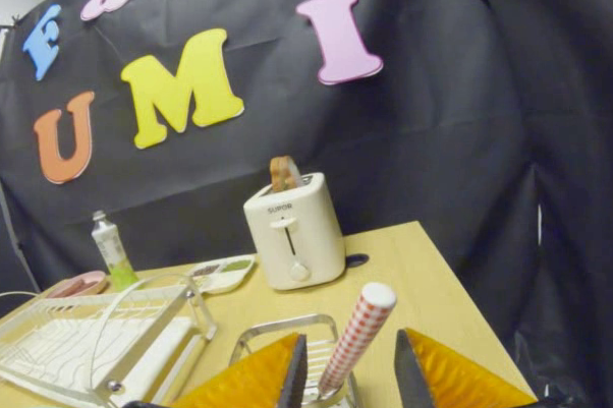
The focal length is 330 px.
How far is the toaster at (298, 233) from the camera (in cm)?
51.4
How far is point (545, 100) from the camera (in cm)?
61.9
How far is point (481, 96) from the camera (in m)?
0.749
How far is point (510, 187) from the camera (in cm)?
80.2
